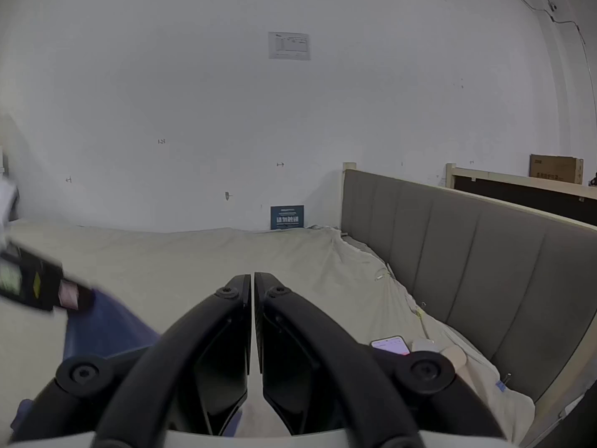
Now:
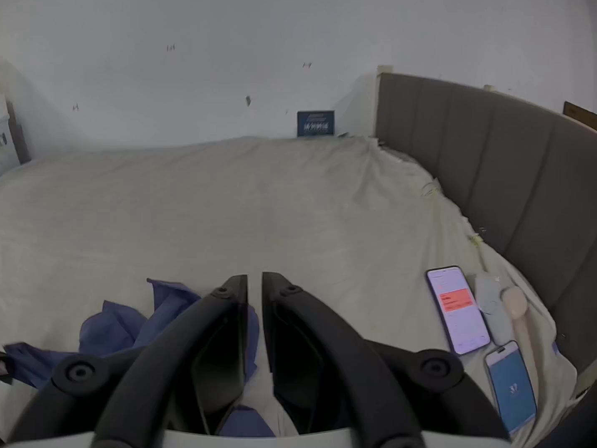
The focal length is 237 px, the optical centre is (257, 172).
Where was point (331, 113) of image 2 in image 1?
[301, 208]
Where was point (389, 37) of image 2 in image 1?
[353, 136]
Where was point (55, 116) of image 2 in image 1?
[48, 183]
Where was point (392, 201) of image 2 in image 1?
[347, 286]
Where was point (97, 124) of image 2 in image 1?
[87, 200]
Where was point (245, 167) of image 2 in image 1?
[222, 258]
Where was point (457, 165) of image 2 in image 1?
[405, 251]
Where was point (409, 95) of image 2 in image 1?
[367, 192]
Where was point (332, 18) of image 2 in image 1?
[303, 122]
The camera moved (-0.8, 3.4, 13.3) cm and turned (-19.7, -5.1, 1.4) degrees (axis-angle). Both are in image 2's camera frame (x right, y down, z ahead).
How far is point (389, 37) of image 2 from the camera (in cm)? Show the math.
Same point in image 1: (353, 136)
Lens distortion: too large to triangulate
Depth by eye ≈ 88.9 cm
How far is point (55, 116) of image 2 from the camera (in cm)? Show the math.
Same point in image 1: (48, 183)
Lens distortion: too large to triangulate
Depth by eye ≈ 107.6 cm
